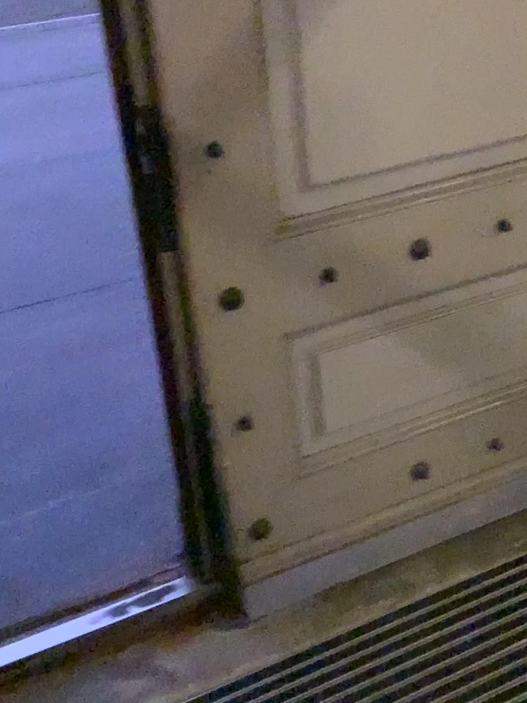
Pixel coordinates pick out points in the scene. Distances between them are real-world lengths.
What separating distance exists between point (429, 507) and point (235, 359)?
2.01 ft

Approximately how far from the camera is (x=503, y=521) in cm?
212

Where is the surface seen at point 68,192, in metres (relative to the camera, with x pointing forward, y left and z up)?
(4.02, 0.79, 0.65)

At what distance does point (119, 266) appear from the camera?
3384 millimetres

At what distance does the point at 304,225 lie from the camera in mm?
1654

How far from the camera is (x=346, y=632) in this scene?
1.93 metres

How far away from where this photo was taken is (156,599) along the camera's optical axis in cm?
199

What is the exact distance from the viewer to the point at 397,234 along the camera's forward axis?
173 cm

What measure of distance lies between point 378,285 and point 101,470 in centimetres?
94

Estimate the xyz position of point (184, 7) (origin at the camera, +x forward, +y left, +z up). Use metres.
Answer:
(1.39, 0.11, 0.49)

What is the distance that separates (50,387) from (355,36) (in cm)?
153

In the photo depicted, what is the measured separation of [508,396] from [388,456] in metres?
0.29

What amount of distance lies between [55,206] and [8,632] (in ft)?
7.41

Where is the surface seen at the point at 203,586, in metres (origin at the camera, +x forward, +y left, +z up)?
(1.98, 0.12, -0.46)

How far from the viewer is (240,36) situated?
146 cm

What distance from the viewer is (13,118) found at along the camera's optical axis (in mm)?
4945

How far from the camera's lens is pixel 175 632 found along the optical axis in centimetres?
197
